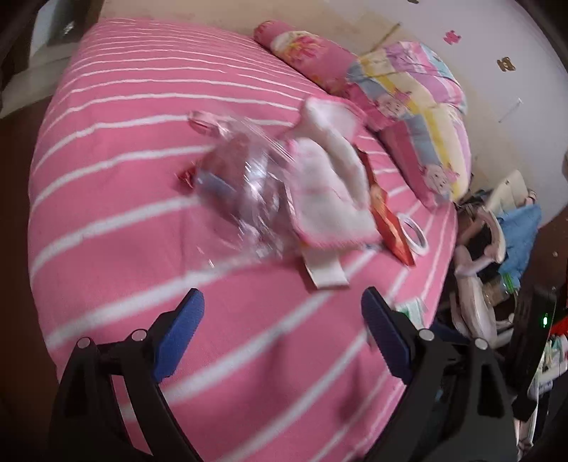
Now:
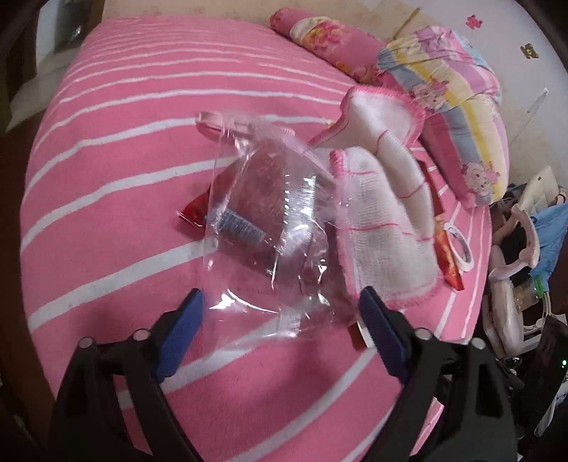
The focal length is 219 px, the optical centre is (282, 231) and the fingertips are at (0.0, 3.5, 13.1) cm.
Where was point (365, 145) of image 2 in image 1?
[314, 138]
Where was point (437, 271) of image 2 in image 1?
[374, 231]
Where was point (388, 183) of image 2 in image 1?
[330, 164]
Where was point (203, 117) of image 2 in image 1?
[194, 115]
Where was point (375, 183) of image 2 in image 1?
[318, 162]
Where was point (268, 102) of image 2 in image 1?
[245, 108]
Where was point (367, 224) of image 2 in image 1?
[311, 188]
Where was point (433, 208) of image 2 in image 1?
[368, 183]
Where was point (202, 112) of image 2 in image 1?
[192, 111]
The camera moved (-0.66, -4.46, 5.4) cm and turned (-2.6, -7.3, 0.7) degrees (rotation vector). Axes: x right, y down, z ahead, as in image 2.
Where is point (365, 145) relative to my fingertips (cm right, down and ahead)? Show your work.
Same point in image 1: (314, 138)
Lens distortion: too large to triangulate
Depth ≈ 16.9 cm
Right of the camera ≈ 7.2 cm
Down from the camera ≈ -7.4 cm
From the fingertips = (right, down, depth) - fingertips = (7.2, -7.4, 16.9) - (0.0, 3.5, 13.1) = (7.2, -10.9, 3.8) cm
Is that point where the fingertips would close? no
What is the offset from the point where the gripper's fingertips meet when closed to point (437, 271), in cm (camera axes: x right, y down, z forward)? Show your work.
Same point in image 1: (374, 231)
Lens distortion: too large to triangulate
Depth ≈ 14.9 cm
Right of the camera ≈ 13.1 cm
Down from the camera ≈ 3.4 cm
From the fingertips = (right, down, depth) - fingertips = (13.1, 3.4, 14.9) - (0.0, 3.5, 13.1) = (13.1, -0.1, 1.8) cm
Is that point where the fingertips would close? no
